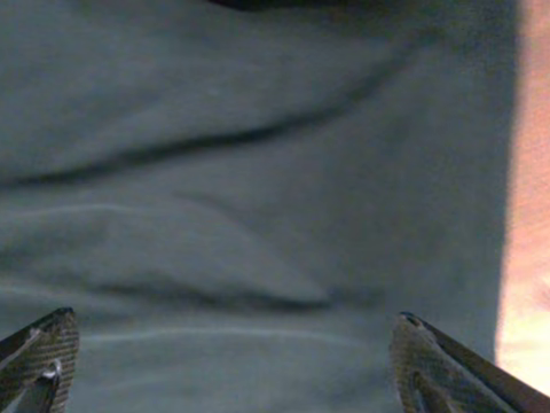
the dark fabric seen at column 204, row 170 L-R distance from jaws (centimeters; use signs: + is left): +2.0
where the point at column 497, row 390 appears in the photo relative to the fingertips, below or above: below
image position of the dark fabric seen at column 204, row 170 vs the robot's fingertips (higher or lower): higher
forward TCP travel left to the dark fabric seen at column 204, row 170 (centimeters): 15.2
